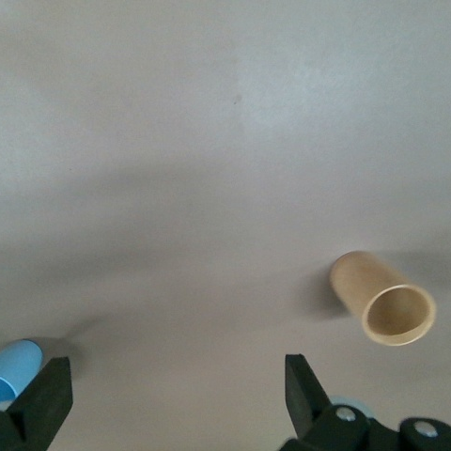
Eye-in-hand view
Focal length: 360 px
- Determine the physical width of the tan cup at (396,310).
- 7.7 centimeters
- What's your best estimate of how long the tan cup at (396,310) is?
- 14.1 centimeters
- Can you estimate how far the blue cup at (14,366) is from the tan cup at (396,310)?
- 52.8 centimeters
